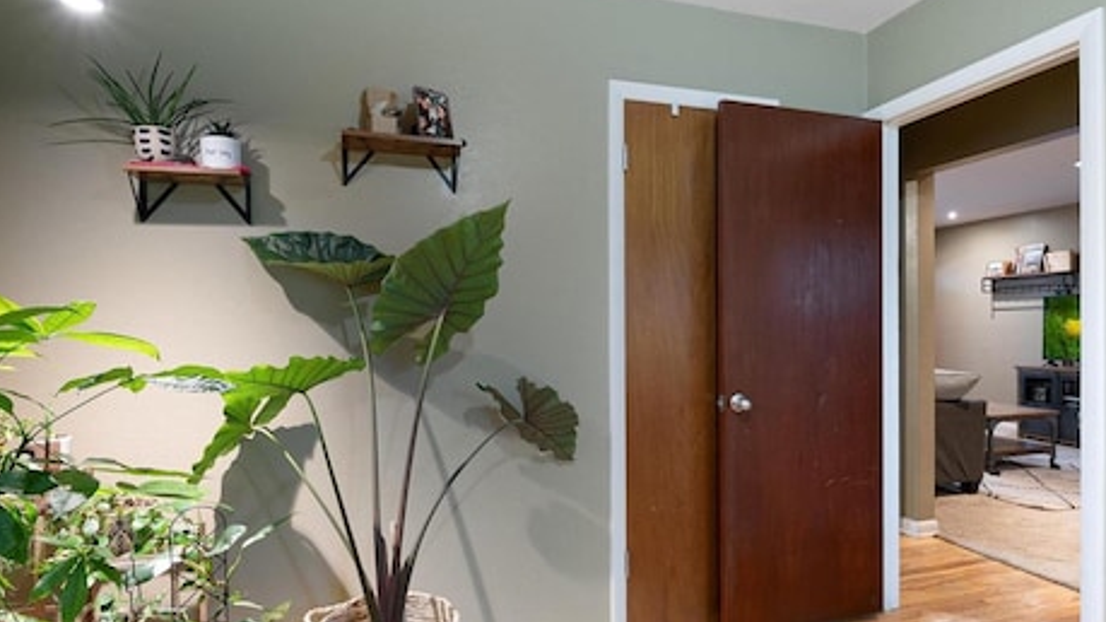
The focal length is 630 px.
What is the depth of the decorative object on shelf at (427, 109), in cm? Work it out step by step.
Edges: (430, 88), (430, 137)
Physical size ≈ 15.7 cm
Apparent size = 137 − 88 = 49 px
Depth = focal length × physical size / apparent size = 630 × 15.7 / 49 = 201.9 cm
